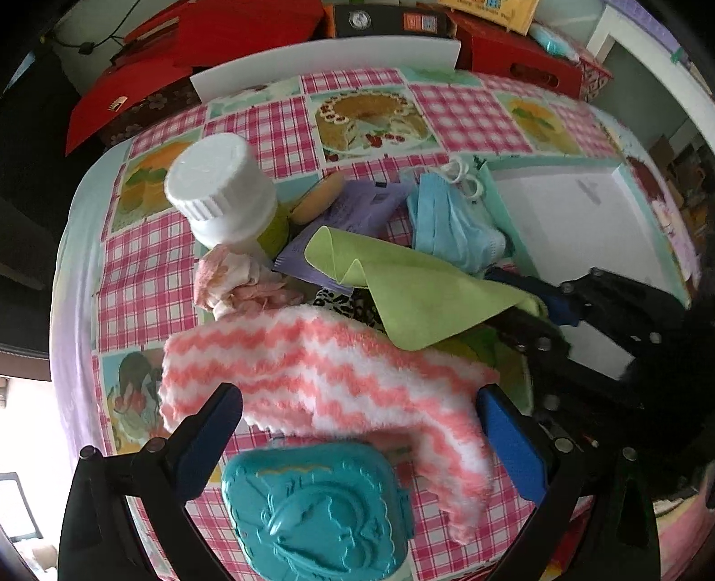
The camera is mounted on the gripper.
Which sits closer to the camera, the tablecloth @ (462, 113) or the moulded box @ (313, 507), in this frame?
the moulded box
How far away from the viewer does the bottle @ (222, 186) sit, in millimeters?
114 mm
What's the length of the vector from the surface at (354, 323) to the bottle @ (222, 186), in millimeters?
91 mm
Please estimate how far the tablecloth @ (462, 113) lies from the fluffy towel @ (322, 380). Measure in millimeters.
322 mm
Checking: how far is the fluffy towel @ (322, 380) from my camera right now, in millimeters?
123 mm
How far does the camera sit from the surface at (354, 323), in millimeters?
128 mm
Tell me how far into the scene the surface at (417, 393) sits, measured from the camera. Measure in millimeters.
101 mm
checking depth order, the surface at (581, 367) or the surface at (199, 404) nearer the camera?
the surface at (581, 367)
